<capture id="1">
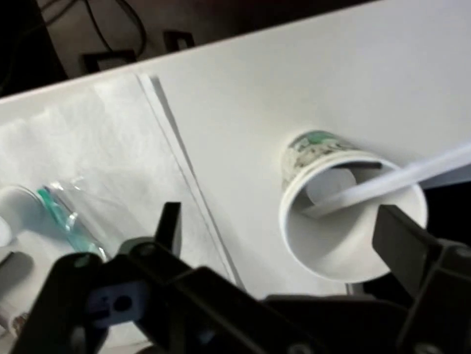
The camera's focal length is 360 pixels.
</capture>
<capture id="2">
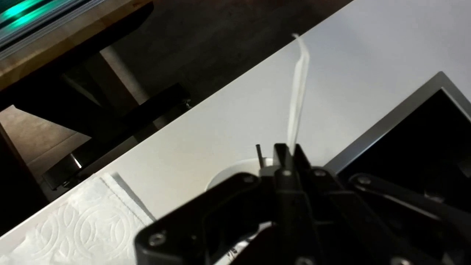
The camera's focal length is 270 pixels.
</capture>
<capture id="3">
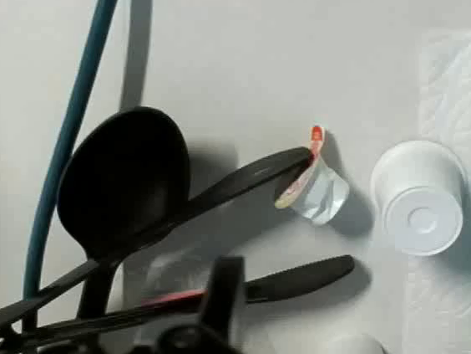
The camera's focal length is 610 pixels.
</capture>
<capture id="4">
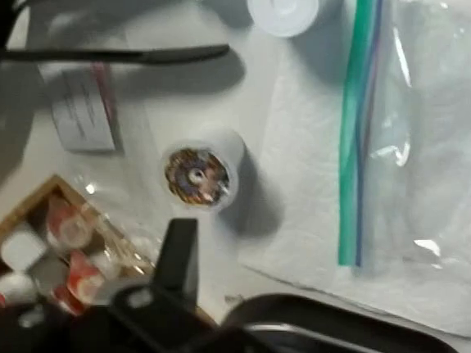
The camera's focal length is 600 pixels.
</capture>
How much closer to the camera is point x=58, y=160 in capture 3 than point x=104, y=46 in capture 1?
79.6 centimeters
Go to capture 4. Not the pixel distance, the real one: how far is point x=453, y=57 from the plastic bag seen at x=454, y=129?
About 4.3 centimeters
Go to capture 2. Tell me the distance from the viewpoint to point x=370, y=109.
About 35.4 centimeters
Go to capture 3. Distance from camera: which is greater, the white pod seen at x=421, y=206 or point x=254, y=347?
Point x=254, y=347
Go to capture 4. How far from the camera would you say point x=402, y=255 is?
About 39.4 centimeters
